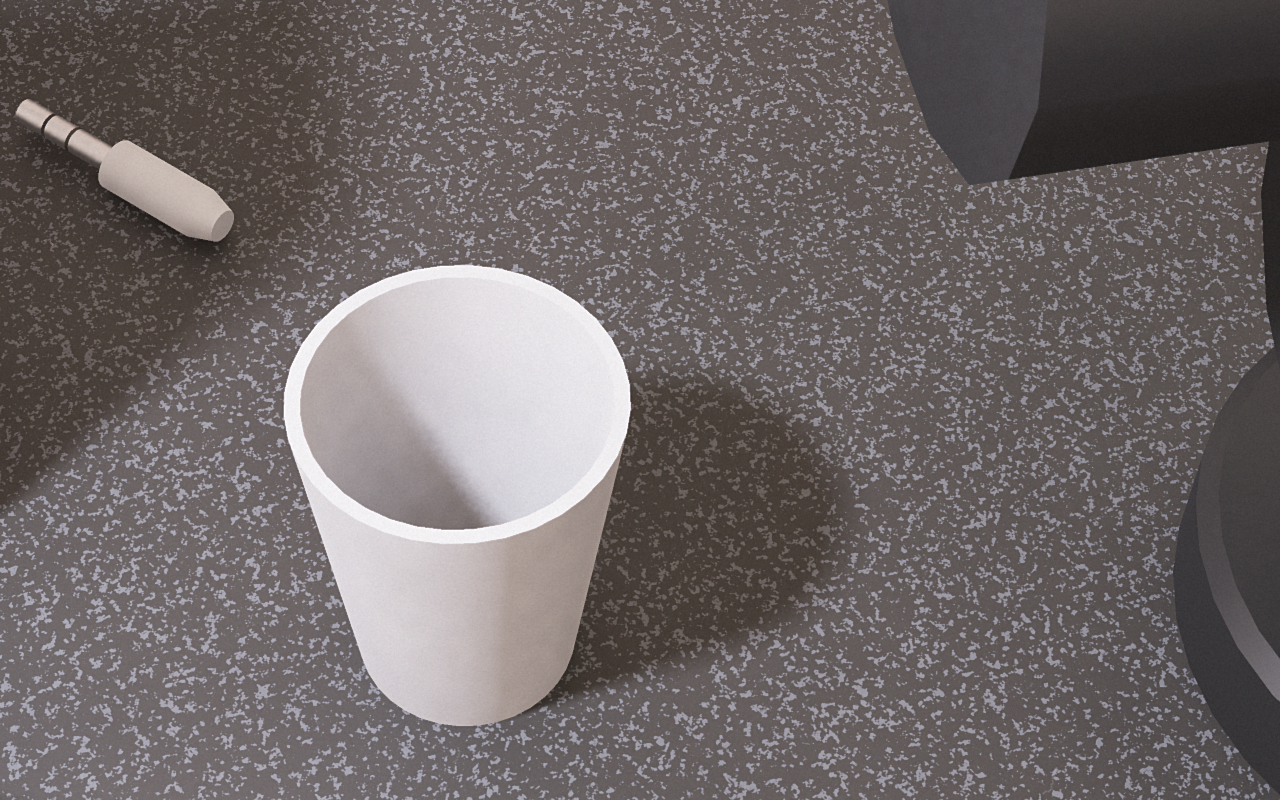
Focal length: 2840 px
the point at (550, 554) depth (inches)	21.2
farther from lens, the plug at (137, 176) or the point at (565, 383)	plug at (137, 176)
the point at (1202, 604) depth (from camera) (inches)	23.2
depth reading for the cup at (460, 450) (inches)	23.5
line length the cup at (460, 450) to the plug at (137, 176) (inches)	4.9
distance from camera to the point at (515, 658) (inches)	22.5
